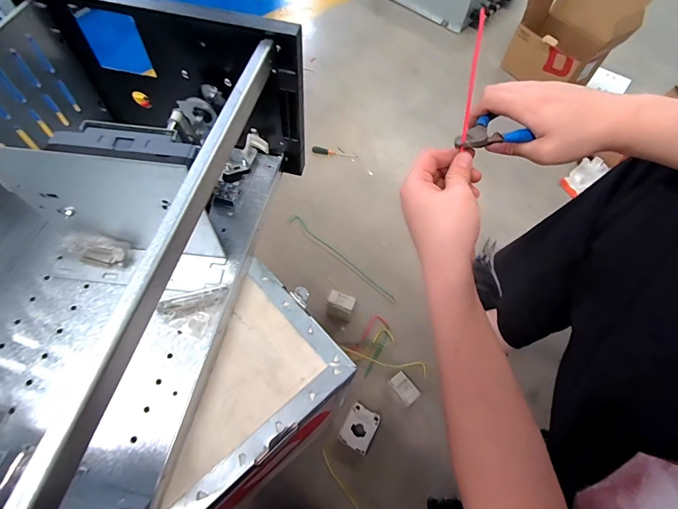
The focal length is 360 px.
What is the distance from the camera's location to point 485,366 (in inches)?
13.81

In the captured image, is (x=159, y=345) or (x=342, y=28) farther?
(x=342, y=28)

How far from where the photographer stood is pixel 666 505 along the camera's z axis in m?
0.295

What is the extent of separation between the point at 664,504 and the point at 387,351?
1.848 ft

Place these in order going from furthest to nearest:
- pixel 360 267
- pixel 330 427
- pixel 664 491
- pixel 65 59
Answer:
1. pixel 360 267
2. pixel 330 427
3. pixel 65 59
4. pixel 664 491

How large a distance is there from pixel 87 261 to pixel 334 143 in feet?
2.900

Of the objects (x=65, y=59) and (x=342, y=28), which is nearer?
(x=65, y=59)

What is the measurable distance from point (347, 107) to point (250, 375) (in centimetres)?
107.7

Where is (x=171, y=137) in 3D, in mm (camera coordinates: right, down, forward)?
(-159, -110, 343)

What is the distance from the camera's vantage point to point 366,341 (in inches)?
33.45

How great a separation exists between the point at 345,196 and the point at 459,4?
1.006 m

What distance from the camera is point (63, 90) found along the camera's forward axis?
1.348 ft

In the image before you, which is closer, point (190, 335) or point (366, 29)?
point (190, 335)

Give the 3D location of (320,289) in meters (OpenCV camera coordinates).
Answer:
(-0.046, 0.089, 0.910)

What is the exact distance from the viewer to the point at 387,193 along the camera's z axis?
107.0 centimetres

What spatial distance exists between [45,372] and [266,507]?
20.97 inches

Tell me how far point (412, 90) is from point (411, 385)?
1.021 meters

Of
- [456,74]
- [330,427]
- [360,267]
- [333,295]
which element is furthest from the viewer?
[456,74]

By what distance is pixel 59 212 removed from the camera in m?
0.354

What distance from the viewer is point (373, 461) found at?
0.743 m

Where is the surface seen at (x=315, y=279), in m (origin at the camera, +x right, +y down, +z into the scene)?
(-0.059, 0.063, 0.918)

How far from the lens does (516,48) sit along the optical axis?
1307 millimetres

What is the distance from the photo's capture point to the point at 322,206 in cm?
104.4
